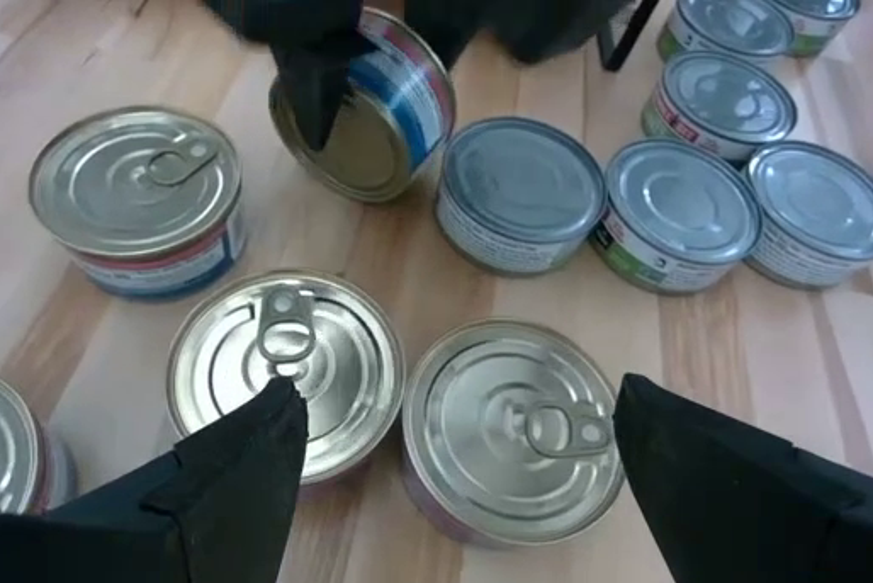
Say whether the top tin @ column 289, row 323 appears up or down from the green-labelled tuna tin @ column 678, row 230 in the image. down
For the green-labelled tuna tin @ column 678, row 230, the stationary target, which direction must the blue-and-red-labelled tin @ column 138, row 172 be moved horizontally in the image? right
Toward the green-labelled tuna tin @ column 678, row 230: must the top tin @ column 289, row 323 shift left or right in the frame? right
Moving forward 7.8 cm, would the gripper's fingertips go farther than the blue-and-red-labelled tin @ column 138, row 172? True or false? false
If the camera-carrying gripper advances 5 cm, do the fingertips stop short of the point even with the top tin @ column 289, row 323? True or false? true
Picture the gripper moving 30 cm forward the way it points: would its fingertips end up past the green-labelled tuna tin @ column 678, row 230? True or false? true
Which way in the image, up or down, should the robot move the blue-and-red-labelled tin @ column 138, row 172 to put it at the top tin @ column 289, row 323? down
